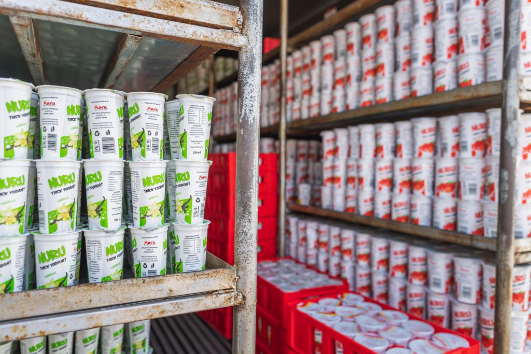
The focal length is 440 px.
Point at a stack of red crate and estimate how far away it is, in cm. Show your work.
Pixel: (226, 219)
Opposite edges: (221, 334), (261, 154)
Span in the image = sqrt((261 - 221)^2 + (334 - 154)^2) = 184 px
Real span ≈ 65.1 cm
Distance from the camera = focal length * real span / span in the image = 440 * 65.1 / 184 = 155.7 cm
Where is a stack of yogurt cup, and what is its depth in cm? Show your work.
Pixel: (189, 180)
Opposite edges: (185, 271), (190, 94)
Span in the image = sqrt((190 - 185)^2 + (271 - 94)^2) = 177 px
Real span ≈ 31.5 cm
Distance from the camera = focal length * real span / span in the image = 440 * 31.5 / 177 = 78.3 cm
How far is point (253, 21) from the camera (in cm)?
76.3
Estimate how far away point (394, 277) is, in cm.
119.8
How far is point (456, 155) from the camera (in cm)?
107.7
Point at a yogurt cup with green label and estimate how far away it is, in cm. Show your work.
Pixel: (59, 122)
Opposite edges: (58, 86), (61, 158)
Span in the image = sqrt((61 - 58)^2 + (158 - 86)^2) = 72 px
Real span ≈ 11.7 cm
Distance from the camera = focal length * real span / span in the image = 440 * 11.7 / 72 = 71.5 cm
